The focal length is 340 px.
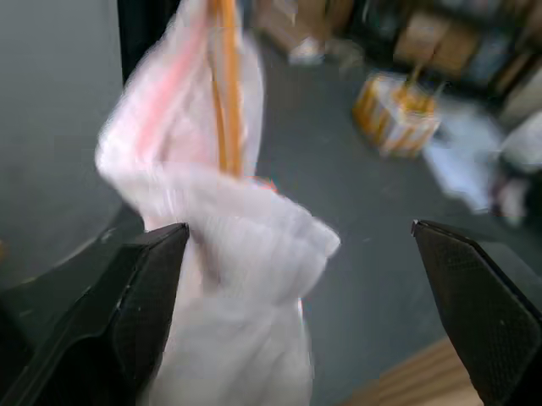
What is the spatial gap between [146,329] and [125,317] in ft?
0.03

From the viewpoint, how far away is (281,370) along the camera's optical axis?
0.11 metres

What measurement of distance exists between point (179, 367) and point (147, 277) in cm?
3.9

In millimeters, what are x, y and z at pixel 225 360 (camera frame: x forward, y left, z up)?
(103, 13, -49)

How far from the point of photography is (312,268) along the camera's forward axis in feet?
0.36

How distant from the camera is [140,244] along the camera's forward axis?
3.12 inches

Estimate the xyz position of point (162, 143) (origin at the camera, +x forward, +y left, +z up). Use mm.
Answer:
(126, 40, 22)

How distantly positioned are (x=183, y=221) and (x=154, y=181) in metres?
0.02

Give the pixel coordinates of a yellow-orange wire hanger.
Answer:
[229,94]

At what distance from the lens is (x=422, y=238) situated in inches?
4.08

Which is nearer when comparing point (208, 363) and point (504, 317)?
point (504, 317)

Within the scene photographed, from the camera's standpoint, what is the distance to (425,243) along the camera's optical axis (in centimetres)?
10.2

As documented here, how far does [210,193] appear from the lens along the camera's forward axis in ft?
0.34

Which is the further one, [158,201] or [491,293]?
[158,201]

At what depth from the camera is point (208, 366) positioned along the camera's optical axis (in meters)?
0.10

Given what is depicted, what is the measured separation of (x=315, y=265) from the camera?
4.36 inches
